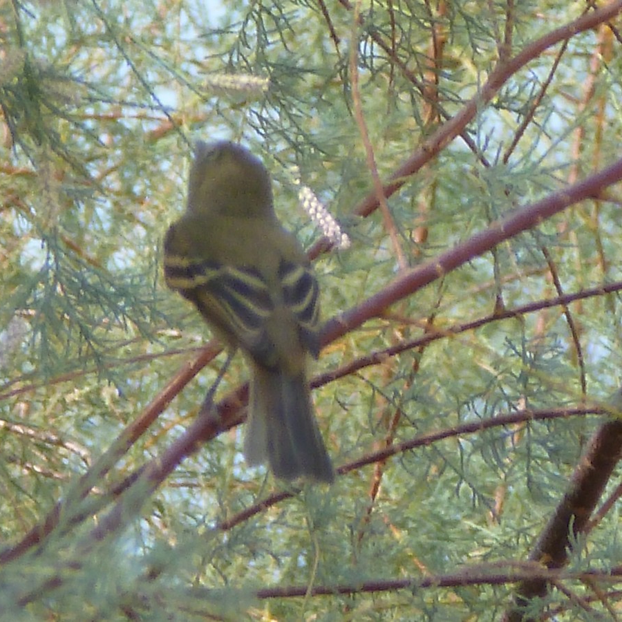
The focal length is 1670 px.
How far away from the viewer does the reddish-brown branch at [418, 444] sit?
Somewhere near 53.3 centimeters.
How far away from the viewer does the bird at [252, 302] sit?
Somewhere near 66.8 centimeters.
How far away from the viewer does pixel [256, 262] sit?
Somewhere near 69.3 centimeters.
How far away from the viewer does pixel [349, 290] sit?
Somewhere near 74.6 centimeters.
How far away from the viewer does pixel [617, 442] sit?
Somewhere near 55.3 centimeters.
How far away from the viewer does pixel [309, 473] sit?
Somewhere near 57.1 centimeters.
What's the length of the vector from the bird at [252, 302] to pixel [617, 442]?
Close to 17.2 centimeters.
